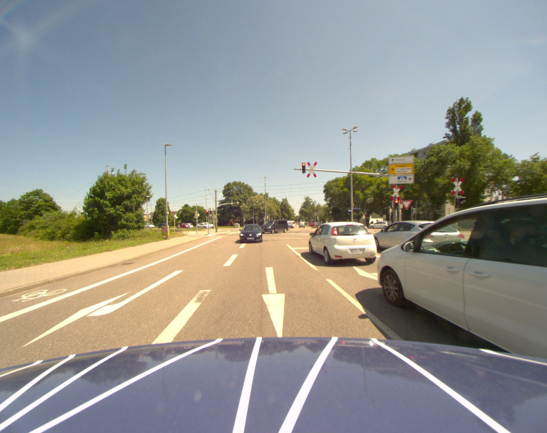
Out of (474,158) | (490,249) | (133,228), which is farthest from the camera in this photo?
(474,158)

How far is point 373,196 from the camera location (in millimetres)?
51284

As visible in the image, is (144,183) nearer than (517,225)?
No

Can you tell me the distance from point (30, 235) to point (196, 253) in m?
57.0

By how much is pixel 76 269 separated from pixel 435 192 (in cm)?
5679

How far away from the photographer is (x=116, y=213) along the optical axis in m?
29.0

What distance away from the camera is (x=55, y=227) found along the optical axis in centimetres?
3678

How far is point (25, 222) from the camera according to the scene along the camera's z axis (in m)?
52.4

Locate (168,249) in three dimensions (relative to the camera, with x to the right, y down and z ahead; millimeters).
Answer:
(-7017, 2191, 14222)

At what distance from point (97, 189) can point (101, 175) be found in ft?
8.48

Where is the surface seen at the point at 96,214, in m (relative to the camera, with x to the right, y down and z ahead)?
(-25.90, -0.24, 30.93)

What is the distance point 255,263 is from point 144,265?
485 centimetres

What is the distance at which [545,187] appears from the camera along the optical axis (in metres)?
39.8

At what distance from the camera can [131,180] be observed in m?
33.8

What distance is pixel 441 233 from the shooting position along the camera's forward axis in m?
3.08

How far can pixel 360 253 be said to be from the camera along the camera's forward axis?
7.47 metres

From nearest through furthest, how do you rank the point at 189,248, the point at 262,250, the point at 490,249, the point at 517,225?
the point at 517,225 → the point at 490,249 → the point at 262,250 → the point at 189,248

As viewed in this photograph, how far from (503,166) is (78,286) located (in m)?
55.4

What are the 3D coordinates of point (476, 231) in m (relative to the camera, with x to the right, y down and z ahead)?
(2.24, 0.17, 2.64)

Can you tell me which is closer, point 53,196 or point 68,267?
point 68,267

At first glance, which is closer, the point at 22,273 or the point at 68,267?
the point at 22,273

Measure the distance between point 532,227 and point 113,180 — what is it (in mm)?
40663

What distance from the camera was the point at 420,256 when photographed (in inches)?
135
